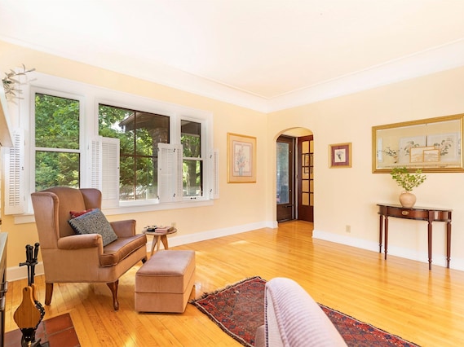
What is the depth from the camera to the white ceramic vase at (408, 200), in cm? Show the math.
Opposite edges: (398, 199), (416, 199)
Real span across the line of sight ≈ 23.4 cm
Apparent span = 416 − 398 = 18 px
Focal length ≈ 250 px
Distance = focal length × real span / apparent span = 250 × 23.4 / 18 = 325.0 cm
